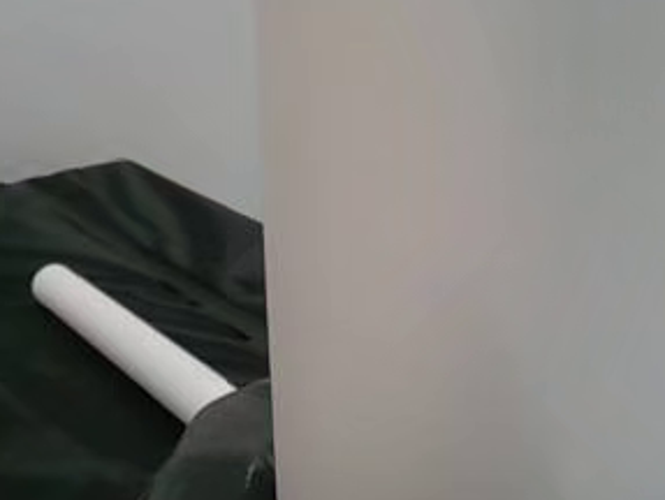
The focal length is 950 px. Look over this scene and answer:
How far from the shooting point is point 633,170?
0.053 m

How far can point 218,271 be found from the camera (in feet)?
2.135

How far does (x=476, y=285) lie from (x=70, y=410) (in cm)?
44.9

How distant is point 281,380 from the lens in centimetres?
6.3

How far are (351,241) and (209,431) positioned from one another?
0.025 m

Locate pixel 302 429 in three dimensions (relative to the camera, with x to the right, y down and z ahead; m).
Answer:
(-0.002, 0.012, 0.062)

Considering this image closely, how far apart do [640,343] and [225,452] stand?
0.033m

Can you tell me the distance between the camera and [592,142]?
52 millimetres

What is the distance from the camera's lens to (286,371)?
0.204 ft

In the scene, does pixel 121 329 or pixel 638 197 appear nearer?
pixel 638 197

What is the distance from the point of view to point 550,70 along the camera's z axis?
5.2cm

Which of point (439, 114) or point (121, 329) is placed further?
point (121, 329)

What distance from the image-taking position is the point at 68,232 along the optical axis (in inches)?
25.90

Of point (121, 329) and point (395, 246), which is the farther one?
point (121, 329)

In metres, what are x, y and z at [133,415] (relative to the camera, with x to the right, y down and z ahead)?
(-0.102, 0.086, 0.481)

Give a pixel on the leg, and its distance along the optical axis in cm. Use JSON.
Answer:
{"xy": [538, 369], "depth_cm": 5.4}

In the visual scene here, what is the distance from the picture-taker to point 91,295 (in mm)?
537
